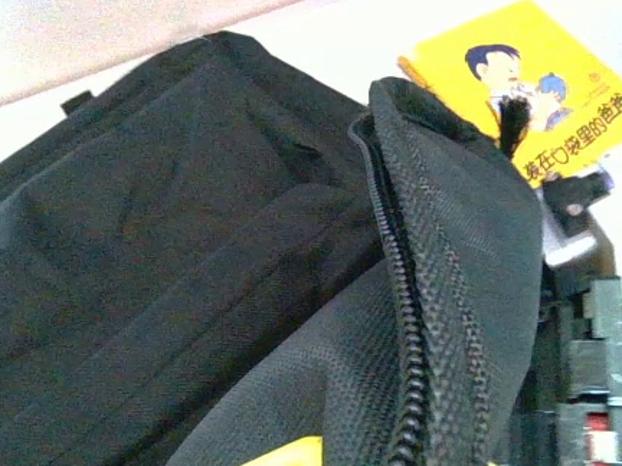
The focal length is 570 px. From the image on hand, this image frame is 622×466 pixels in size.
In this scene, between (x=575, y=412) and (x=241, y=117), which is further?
(x=241, y=117)

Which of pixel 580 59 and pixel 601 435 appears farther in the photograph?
pixel 580 59

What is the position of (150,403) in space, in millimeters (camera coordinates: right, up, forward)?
(-84, -89, 293)

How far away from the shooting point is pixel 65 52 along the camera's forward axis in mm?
484

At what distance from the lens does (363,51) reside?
50.6 centimetres

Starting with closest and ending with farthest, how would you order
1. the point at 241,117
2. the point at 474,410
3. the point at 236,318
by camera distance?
1. the point at 474,410
2. the point at 236,318
3. the point at 241,117

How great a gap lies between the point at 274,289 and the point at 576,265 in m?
0.167

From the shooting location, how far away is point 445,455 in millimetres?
67

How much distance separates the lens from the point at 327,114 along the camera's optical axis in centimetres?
41.2

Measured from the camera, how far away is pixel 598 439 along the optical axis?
16.9cm

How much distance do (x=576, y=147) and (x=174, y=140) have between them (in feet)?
1.002

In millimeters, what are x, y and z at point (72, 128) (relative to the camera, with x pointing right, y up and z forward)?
(-173, 76, 418)

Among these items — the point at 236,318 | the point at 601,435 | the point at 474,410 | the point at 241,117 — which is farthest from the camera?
the point at 241,117

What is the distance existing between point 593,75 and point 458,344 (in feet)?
1.560

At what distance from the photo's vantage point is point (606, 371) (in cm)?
17.2

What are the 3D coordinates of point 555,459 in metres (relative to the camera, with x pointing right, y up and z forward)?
(0.079, -0.074, 0.178)

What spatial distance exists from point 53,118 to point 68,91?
35mm

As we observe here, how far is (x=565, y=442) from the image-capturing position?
0.172 m

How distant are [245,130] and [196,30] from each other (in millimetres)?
176

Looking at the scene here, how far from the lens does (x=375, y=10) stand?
0.534m

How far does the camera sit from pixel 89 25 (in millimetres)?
475

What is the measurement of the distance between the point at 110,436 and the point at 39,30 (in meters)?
0.334
